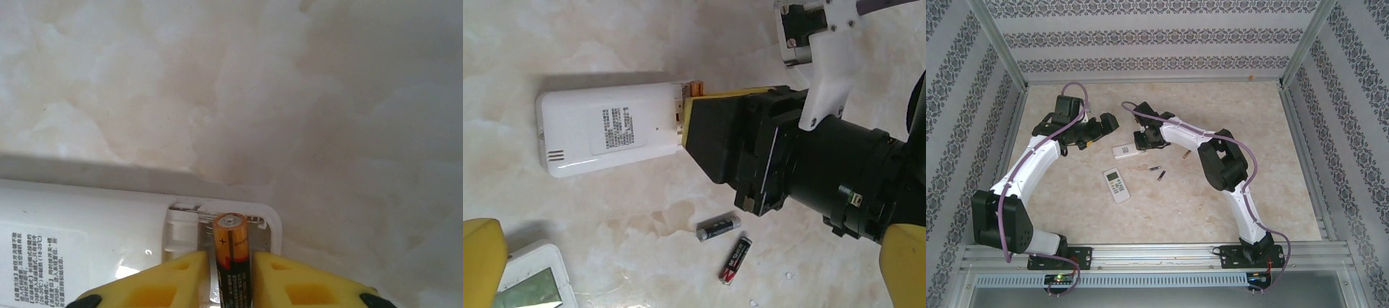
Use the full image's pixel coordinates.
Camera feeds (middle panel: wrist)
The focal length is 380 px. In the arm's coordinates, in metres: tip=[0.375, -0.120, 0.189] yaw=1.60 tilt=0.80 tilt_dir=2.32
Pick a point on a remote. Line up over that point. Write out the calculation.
Remote: pixel (610, 130)
Spot straight below the gripper: (520, 165)
Offset right in the image ~ 0.051 m
Offset up in the image ~ 0.021 m
Image right, in the arm's axes = (cos(yaw), sin(yaw)) = (cos(1.60), sin(1.60)) = (-0.029, 1.000)
Image up, in the arm's axes = (-sin(yaw), cos(yaw)) = (-1.000, -0.029)
Move = offset right * image right + offset up * image up = 0.051 * (-0.029, 1.000) + 0.021 * (-1.000, -0.029) = (-0.022, 0.050) m
Goal = tip + move = (0.375, -0.120) + (-0.022, 0.050) = (0.353, -0.070) m
Length of the move = sqrt((-0.022)**2 + 0.050**2) = 0.055 m
Lined up already (within 0.02 m)? 0.055 >= 0.02, so no
